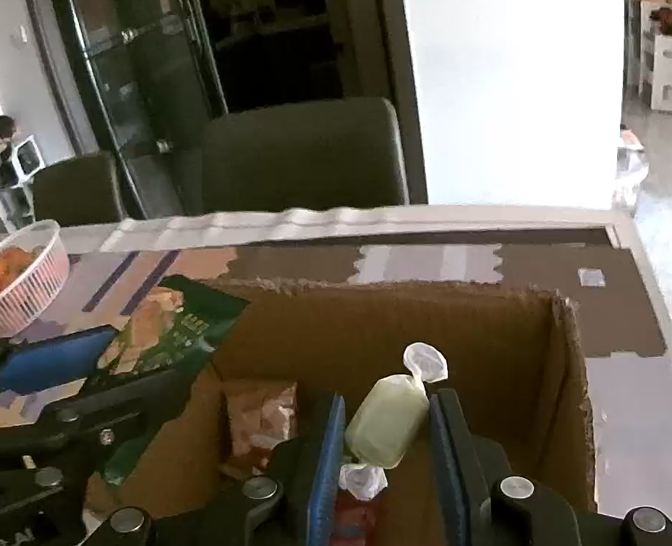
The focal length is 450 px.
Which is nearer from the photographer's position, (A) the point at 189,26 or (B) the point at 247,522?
(B) the point at 247,522

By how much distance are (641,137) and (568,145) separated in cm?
168.3

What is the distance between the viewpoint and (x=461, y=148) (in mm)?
1246

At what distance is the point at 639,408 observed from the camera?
27.2 centimetres

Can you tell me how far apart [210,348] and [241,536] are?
0.09m

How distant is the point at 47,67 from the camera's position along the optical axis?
150.9 centimetres

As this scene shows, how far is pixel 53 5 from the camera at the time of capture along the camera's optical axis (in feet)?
4.55

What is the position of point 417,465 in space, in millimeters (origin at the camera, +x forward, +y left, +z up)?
(272, -51, -127)

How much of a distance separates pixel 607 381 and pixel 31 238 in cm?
86.9

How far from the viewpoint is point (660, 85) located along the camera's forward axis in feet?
7.75

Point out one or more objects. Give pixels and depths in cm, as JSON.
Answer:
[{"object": "box", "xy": [380, 321], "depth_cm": 23.2}, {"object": "pale green wrapped candy", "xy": [383, 426], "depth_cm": 11.5}]

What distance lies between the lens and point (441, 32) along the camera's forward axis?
105.1 centimetres

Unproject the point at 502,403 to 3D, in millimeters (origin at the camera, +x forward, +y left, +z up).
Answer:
(249, -100, -80)

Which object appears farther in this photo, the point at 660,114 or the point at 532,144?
the point at 660,114

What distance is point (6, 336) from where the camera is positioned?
21.24 inches

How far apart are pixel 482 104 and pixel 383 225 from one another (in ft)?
2.62

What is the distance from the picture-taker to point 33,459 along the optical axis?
86 mm

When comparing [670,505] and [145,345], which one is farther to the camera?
[670,505]
